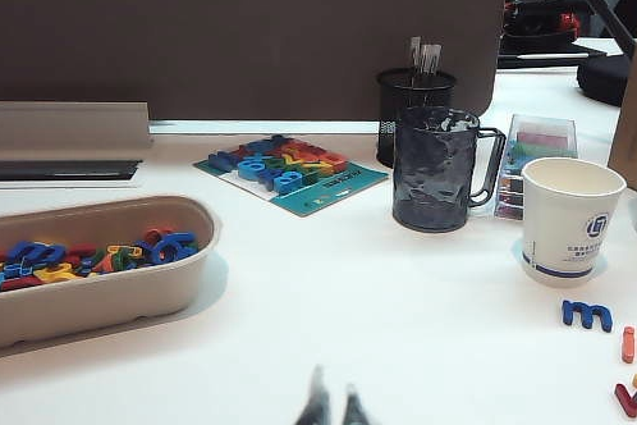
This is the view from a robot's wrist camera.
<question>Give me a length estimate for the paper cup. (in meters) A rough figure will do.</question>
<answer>0.10</answer>
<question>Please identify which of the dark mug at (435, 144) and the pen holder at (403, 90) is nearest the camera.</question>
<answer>dark mug</answer>
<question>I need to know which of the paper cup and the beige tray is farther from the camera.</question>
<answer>paper cup</answer>
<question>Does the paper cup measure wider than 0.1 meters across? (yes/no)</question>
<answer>no</answer>
